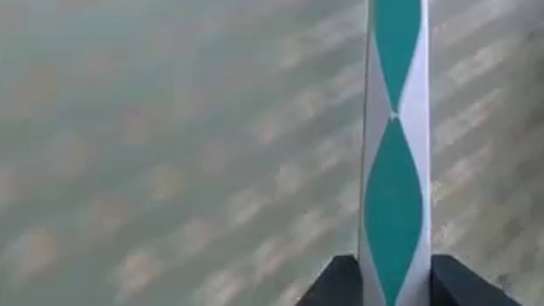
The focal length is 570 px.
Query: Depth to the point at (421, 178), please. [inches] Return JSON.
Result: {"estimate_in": 3.5}
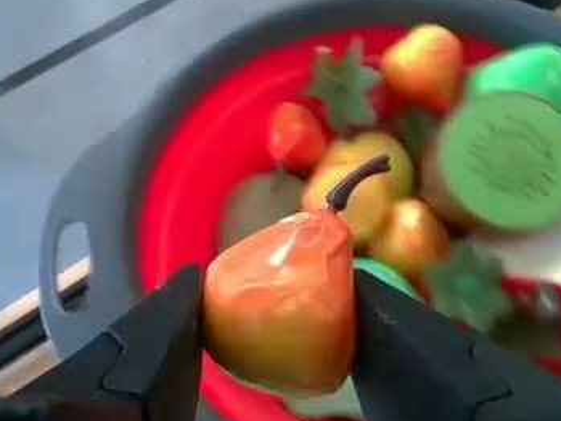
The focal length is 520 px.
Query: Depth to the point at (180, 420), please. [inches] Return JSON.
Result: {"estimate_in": 3.1}
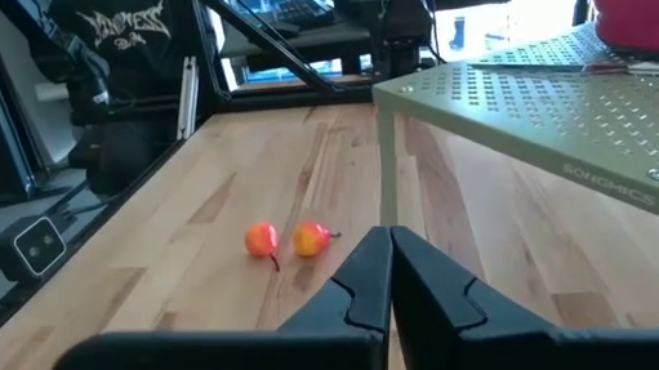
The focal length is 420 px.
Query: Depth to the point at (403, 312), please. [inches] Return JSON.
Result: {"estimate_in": 3.4}
